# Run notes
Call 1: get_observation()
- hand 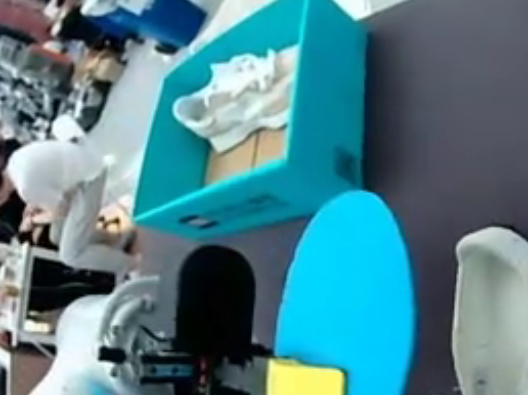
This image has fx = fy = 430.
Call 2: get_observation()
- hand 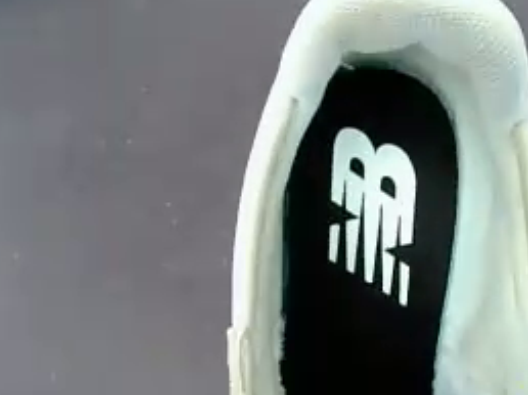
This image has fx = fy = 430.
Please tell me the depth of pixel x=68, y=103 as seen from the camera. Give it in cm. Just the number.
21.5
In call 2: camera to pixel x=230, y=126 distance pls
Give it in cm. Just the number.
19.3
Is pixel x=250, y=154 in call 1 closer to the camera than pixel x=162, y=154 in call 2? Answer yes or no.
No.
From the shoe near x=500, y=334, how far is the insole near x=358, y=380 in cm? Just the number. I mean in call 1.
18.0
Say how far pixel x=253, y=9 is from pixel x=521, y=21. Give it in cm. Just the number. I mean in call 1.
116.2
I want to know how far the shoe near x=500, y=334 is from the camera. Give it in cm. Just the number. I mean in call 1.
29.7
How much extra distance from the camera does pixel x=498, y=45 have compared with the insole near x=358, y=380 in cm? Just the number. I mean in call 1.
27.1
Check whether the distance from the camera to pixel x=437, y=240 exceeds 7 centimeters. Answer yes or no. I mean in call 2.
Yes.
